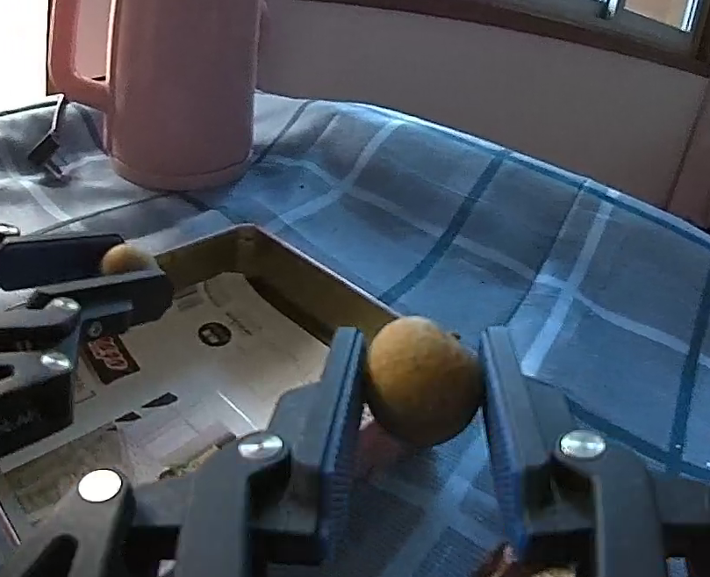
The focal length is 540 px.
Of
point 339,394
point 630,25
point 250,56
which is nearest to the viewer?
point 339,394

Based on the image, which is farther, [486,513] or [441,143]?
[441,143]

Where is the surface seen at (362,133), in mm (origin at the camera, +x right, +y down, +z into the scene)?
(5, -141, 477)

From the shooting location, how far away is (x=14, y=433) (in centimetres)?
10.0

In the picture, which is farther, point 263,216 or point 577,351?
point 263,216

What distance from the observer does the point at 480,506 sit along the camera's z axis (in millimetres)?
224

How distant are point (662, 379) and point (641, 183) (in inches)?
81.92

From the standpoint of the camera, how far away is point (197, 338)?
28.7 centimetres

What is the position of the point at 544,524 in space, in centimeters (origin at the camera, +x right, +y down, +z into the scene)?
(2.6, 3.5, 6.9)

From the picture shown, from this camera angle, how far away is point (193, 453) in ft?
0.748

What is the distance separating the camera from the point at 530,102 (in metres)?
1.529

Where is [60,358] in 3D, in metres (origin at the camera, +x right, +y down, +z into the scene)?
(-0.071, 0.019, 0.115)

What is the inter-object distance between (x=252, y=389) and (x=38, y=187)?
10.80 inches

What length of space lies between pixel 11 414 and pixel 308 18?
1.189m

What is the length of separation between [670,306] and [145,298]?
13.73 inches

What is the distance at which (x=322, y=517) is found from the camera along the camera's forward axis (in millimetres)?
75

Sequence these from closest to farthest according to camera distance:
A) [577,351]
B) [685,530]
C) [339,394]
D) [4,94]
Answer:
[685,530]
[339,394]
[577,351]
[4,94]

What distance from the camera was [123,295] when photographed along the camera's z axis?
15.9 centimetres

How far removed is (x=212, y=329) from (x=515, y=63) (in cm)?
141.6

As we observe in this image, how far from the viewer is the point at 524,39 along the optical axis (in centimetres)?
137.9

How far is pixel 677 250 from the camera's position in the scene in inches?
14.41

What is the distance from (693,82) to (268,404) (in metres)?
2.356

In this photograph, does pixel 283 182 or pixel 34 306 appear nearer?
pixel 34 306
